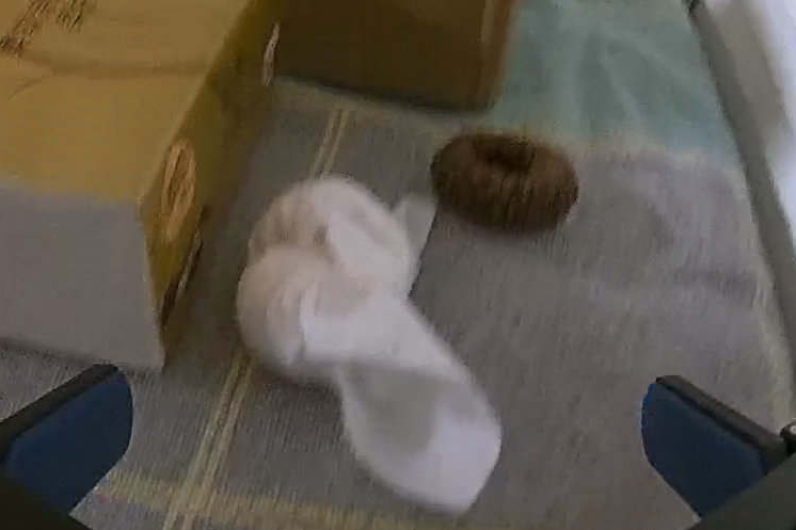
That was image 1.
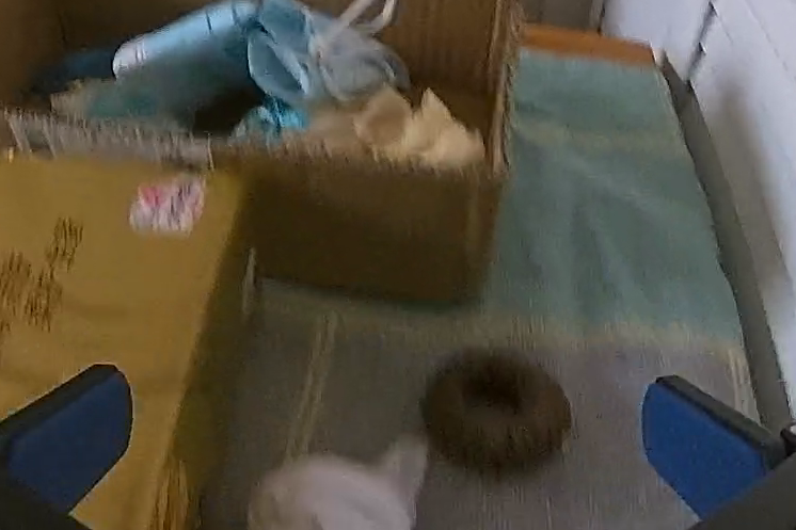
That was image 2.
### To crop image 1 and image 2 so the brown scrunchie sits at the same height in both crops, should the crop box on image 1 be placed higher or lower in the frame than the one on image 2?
Higher.

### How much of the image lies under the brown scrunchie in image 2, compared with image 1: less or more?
Less.

